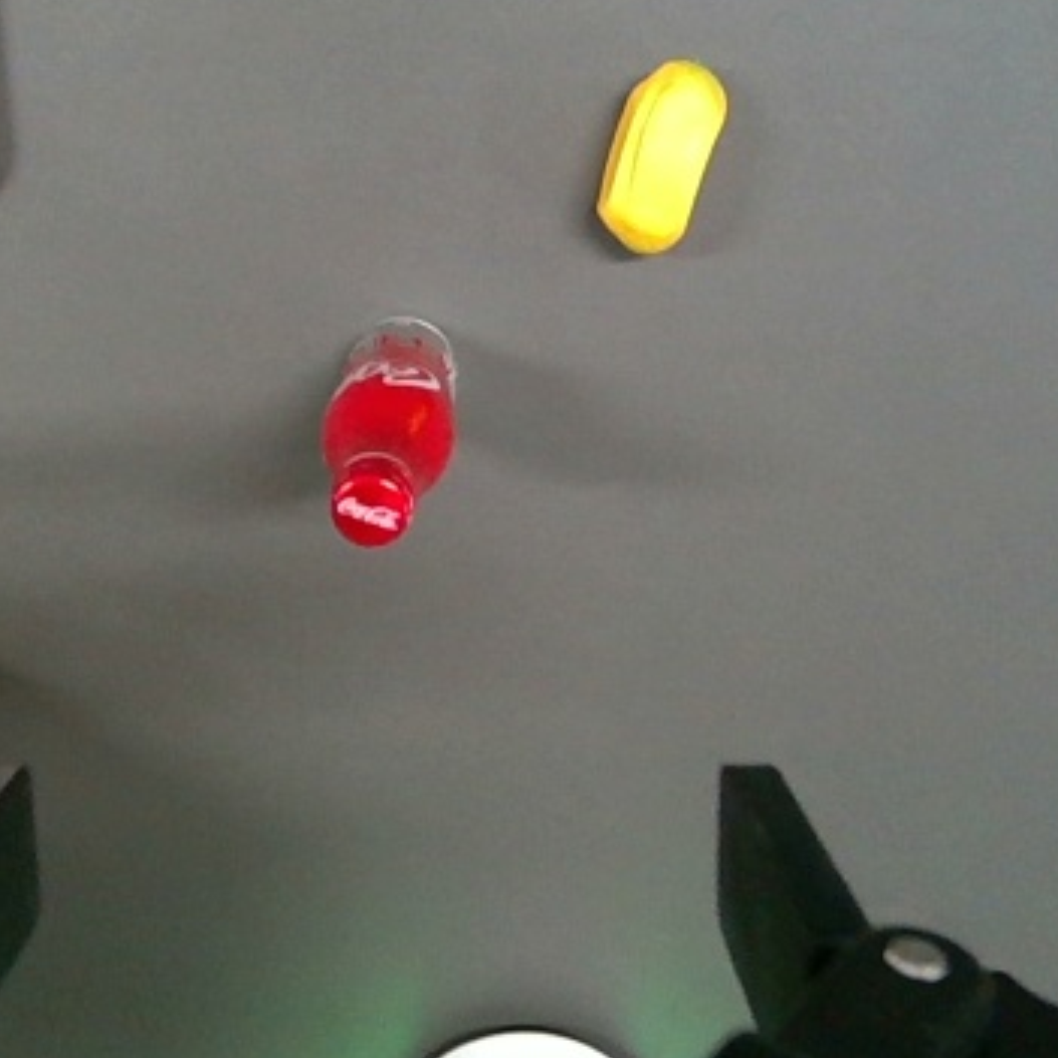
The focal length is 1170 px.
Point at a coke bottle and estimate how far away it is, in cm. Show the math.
Position in the image: (393, 411)
Opposite edges: (324, 432), (453, 432)
Size in the image = 453 − 324 = 129 px
Real size ≈ 5.1 cm
Depth = focal length × real size / size in the image = 1170 × 5.1 / 129 = 46.3 cm
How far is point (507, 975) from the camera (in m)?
0.656
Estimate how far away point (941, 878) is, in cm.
63.3
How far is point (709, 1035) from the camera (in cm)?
66.5
